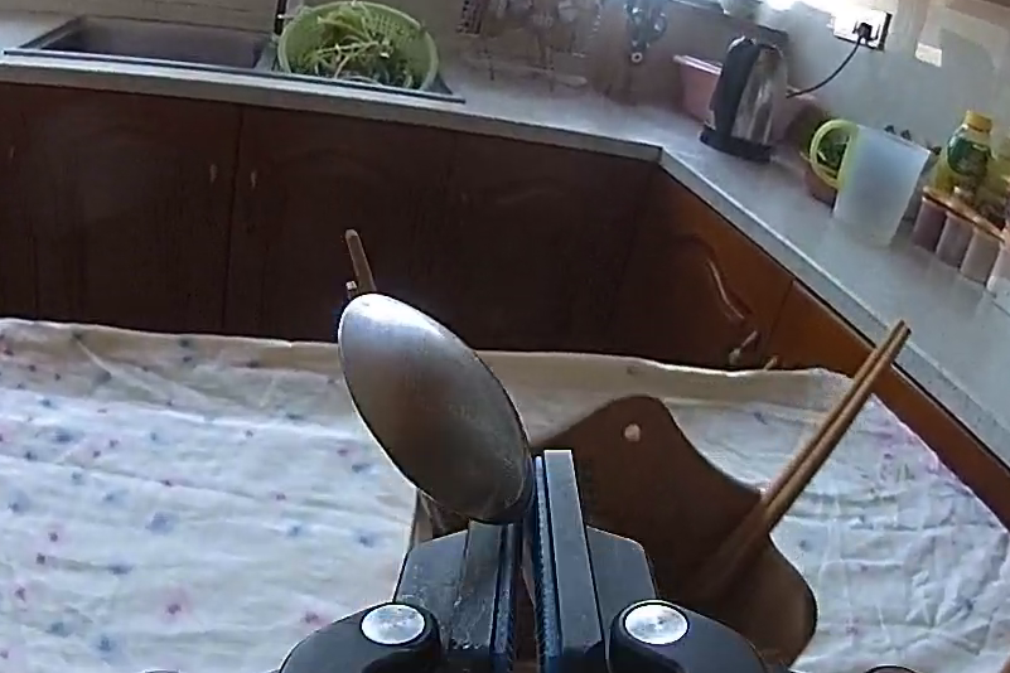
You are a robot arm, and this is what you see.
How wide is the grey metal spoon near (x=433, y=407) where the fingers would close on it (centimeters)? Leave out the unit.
1.9
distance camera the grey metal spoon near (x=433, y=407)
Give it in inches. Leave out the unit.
3.9
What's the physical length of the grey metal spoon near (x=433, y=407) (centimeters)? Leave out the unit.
3.9
